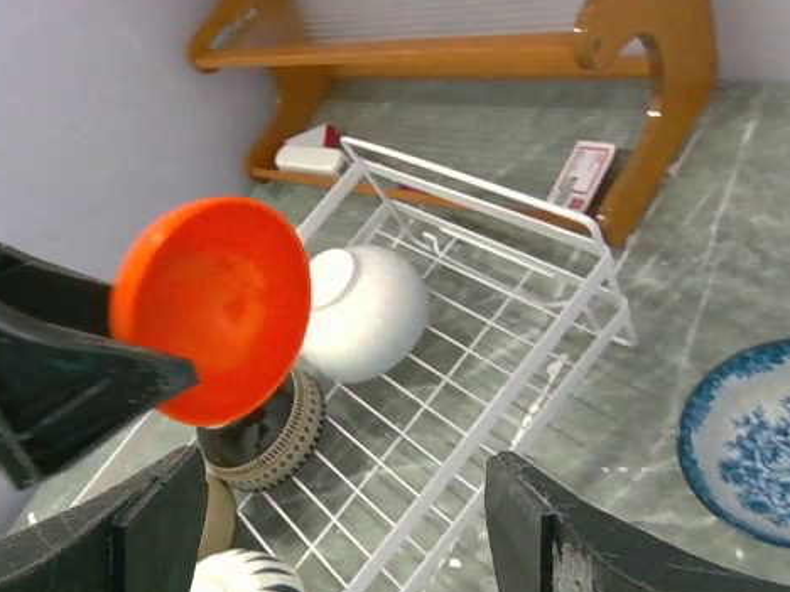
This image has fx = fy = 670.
Suppose someone pokes the blue-patterned white bowl located at (787, 444) so it slides right in the picture; does it go away from the centre or toward the centre of the frame?
A) away from the centre
B) toward the centre
A)
To set a cup down right next to the orange bowl located at (210, 292), which side of the image should it go on, left or right?
A) right
B) left
B)
Which way should the orange bowl located at (210, 292) slide to get farther from the centre of the photo, left or right?
A) right
B) left
B)
